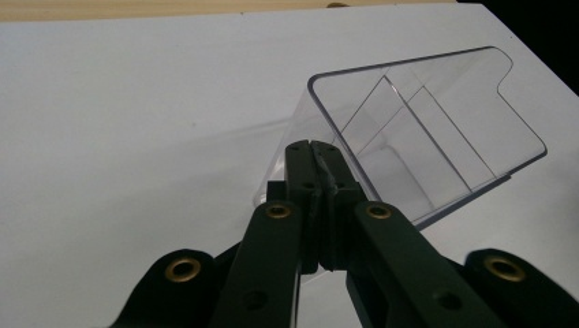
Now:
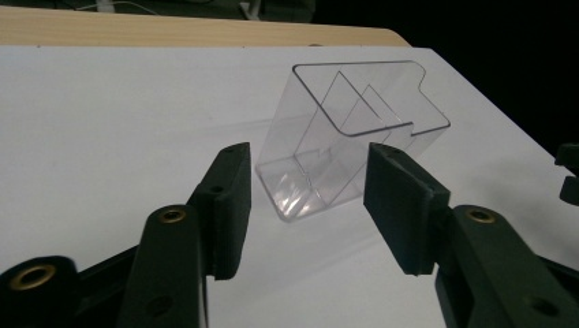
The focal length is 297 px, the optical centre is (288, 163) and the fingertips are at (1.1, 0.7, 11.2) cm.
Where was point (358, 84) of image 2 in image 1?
[407, 87]
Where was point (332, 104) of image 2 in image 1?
[361, 123]
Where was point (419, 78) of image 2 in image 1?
[502, 73]
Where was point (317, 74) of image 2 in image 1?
[349, 84]
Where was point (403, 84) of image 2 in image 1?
[473, 79]
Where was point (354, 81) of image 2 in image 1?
[402, 85]
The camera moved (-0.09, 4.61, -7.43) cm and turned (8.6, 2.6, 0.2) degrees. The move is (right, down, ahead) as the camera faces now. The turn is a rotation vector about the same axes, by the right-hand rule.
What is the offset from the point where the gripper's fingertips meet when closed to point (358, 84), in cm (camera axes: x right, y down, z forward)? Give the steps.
Same point in image 1: (407, 87)
Lens distortion: small
Corrected for the turn = (407, 87) rotated by (-8.6, -2.6, -0.2) degrees = (389, 134)
Disparity in y = 134 - 84 = 50 px
Pixels from centre = 134 - 163 = -29 px
Depth = (focal length · move down - pixels from centre · move ahead) / disparity = (297 · 4.61 - (-29) · (-7.43)) / 50 = (1369.17 - 215.47) / 50 = 1153.7 / 50 = 23.1 cm
Right of the camera = (x - centre x) · depth / focal length = (358 - 288) · 23.1 / 297 = 5.4 cm
Down from the camera = (y - centre y) · depth / focal length = (84 - 163) · 23.1 / 297 = -6.1 cm
From the fingertips = (right, down, depth) - fingertips = (5.4, -6.1, 23.1) - (1.1, 0.7, 11.2) = (4.3, -6.8, 11.9) cm
Between the fingers? no
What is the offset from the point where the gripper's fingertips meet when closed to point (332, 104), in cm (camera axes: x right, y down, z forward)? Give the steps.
Same point in image 1: (361, 123)
Lens distortion: small
Corrected for the turn = (361, 123) rotated by (-8.6, -2.6, -0.2) degrees = (346, 168)
Disparity in y = 168 - 104 = 64 px
Pixels from centre = 168 - 163 = 5 px
Depth = (focal length · move down - pixels from centre · move ahead) / disparity = (297 · 4.61 - 5 · (-7.43)) / 64 = (1369.17 - (-37.15)) / 64 = 1406.32 / 64 = 22.0 cm
Right of the camera = (x - centre x) · depth / focal length = (332 - 288) · 22.0 / 297 = 3.3 cm
Down from the camera = (y - centre y) · depth / focal length = (104 - 163) · 22.0 / 297 = -4.4 cm
From the fingertips = (right, down, depth) - fingertips = (3.3, -4.4, 22.0) - (1.1, 0.7, 11.2) = (2.2, -5.1, 10.8) cm
Between the fingers? no
